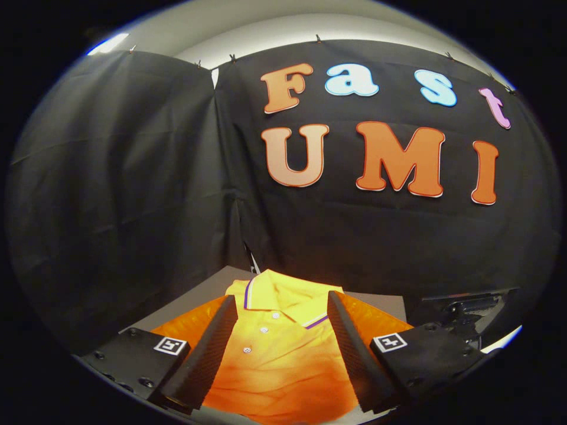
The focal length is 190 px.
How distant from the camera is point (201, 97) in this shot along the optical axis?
70.5 centimetres

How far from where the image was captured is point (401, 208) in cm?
64.0

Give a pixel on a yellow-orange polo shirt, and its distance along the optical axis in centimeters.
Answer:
(277, 348), 19.6 centimeters

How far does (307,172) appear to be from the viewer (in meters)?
0.789

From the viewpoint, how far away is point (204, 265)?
0.831 m

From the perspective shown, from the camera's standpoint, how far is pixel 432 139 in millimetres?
512

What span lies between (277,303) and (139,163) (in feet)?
2.285

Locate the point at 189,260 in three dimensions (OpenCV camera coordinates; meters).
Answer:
(-0.425, 0.248, 0.759)

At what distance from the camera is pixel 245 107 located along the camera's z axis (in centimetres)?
83.7

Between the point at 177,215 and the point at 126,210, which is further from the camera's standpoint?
the point at 177,215

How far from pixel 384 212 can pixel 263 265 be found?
708mm

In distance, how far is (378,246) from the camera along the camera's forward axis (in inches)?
27.98

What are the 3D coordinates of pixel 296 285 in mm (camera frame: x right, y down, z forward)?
(26, 160, 340)

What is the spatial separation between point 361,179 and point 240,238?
712mm

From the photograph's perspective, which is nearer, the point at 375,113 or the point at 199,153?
the point at 375,113

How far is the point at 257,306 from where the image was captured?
0.280 meters

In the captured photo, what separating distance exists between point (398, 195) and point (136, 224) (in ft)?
3.295

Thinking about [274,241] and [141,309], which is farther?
[274,241]
